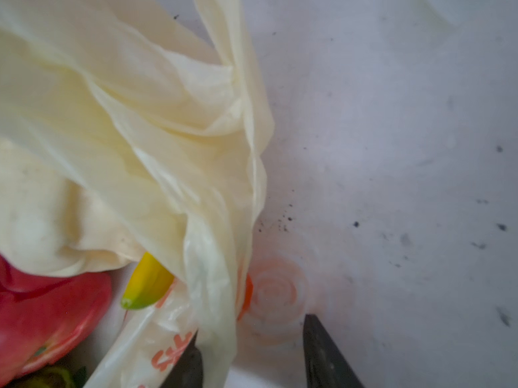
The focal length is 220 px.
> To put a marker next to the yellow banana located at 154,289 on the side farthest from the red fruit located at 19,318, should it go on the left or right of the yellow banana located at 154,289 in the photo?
right
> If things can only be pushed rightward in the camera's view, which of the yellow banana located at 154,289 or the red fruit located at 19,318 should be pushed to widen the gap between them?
the yellow banana
